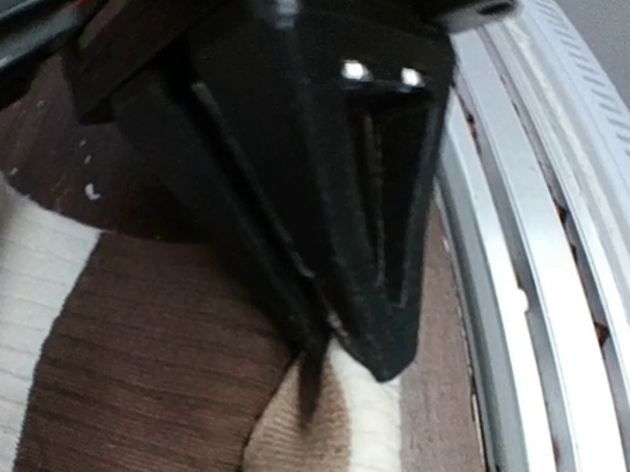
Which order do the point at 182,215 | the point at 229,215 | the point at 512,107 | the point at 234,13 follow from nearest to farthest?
1. the point at 234,13
2. the point at 229,215
3. the point at 182,215
4. the point at 512,107

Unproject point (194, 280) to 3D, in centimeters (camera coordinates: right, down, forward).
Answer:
(-3.1, 1.1, 11.8)

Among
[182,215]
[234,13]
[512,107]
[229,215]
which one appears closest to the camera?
[234,13]

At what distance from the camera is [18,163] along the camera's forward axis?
0.131 meters

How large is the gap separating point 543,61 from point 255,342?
21.2 cm

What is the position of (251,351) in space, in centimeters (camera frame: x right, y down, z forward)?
(-1.5, 2.7, 10.9)

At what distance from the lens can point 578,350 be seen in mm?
134

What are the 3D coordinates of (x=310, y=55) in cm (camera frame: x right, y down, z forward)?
(-0.1, -2.6, 6.4)

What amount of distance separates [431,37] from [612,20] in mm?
316

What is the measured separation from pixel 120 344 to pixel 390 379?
0.064m

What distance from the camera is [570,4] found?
284 millimetres

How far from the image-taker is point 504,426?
11.9 cm

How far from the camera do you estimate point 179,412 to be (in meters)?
0.099

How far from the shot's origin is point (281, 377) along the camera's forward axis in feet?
0.351

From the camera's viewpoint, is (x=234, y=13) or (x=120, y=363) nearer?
(x=234, y=13)

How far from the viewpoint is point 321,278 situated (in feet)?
0.284

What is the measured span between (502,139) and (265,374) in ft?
0.444

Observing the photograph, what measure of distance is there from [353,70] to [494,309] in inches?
3.79

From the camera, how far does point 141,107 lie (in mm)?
85

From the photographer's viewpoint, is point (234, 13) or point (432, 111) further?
point (432, 111)

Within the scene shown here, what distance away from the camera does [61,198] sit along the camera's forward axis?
0.128 metres
